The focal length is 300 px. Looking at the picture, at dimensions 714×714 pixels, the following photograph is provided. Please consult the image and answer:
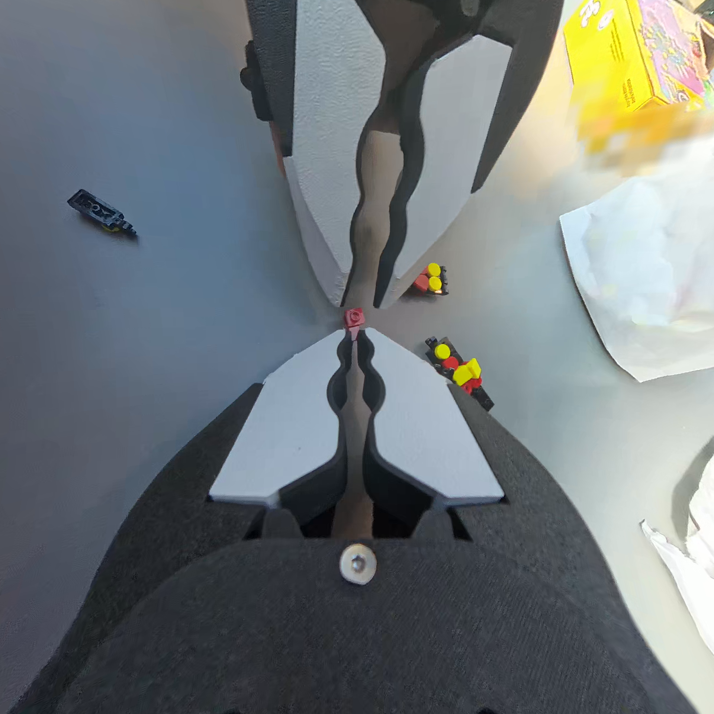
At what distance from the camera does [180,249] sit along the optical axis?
13.3 cm

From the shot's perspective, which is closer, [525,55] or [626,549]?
[525,55]

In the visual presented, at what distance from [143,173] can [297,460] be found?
0.486 feet

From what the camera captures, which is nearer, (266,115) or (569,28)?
(266,115)

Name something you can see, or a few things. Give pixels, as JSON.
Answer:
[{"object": "yellow box", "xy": [633, 58]}]

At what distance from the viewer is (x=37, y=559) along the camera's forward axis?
0.100m

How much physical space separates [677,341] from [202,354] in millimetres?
263

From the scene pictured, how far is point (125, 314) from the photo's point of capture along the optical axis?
12.2 centimetres

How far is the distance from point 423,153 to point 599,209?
179 millimetres

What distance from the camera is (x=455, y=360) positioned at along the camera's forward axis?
0.525 ft

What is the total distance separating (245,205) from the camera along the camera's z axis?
14.7 cm

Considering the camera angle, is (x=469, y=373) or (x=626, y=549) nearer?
(x=469, y=373)

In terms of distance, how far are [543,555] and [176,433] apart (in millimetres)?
125

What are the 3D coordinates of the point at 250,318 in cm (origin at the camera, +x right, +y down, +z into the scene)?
(-4.9, -1.8, 13.8)

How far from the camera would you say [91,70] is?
5.29 inches

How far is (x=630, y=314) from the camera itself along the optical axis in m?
0.189

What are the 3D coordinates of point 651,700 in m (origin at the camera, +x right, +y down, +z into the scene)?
(0.039, 0.046, 0.040)

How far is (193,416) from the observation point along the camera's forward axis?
12.3cm
